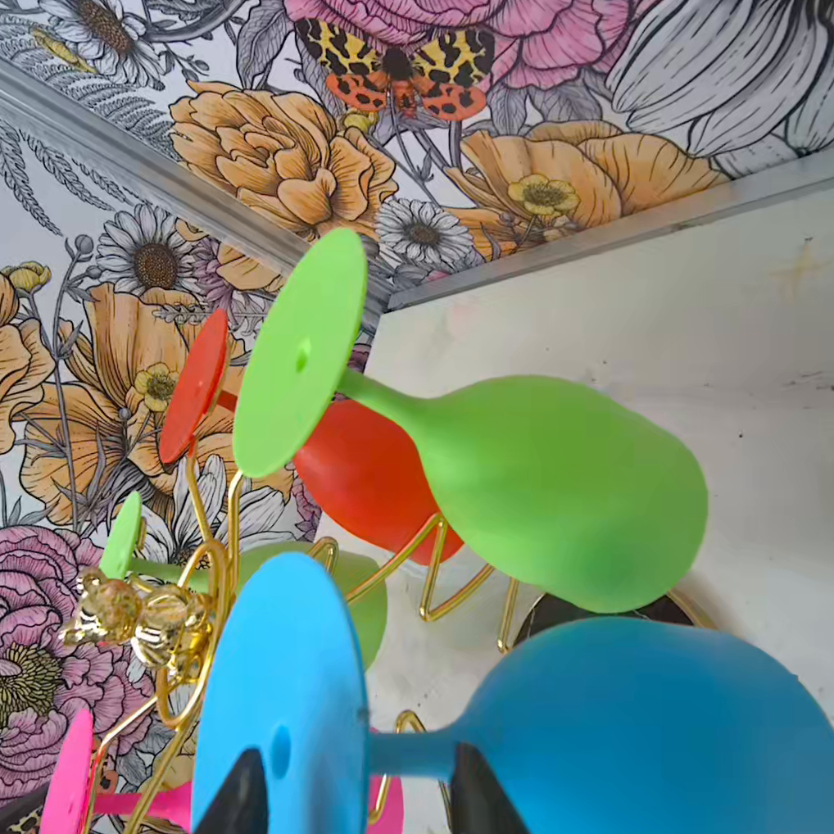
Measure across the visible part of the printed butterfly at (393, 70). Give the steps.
Physical size ≈ 13.3 cm
Opposite edges: (324, 67), (485, 76)
Size in pixels = √((485 − 324)² + (76 − 67)²) = 161 px
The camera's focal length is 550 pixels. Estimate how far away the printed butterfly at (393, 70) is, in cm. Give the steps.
Depth = focal length × physical size ÷ size in pixels = 550 × 13.3 ÷ 161 = 45.4 cm
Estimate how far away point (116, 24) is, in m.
0.49
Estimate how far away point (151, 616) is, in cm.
20.5
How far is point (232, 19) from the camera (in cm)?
44.0
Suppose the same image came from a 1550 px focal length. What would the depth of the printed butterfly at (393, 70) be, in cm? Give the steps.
Depth = focal length × physical size ÷ size in pixels = 1550 × 13.3 ÷ 161 = 128.0 cm
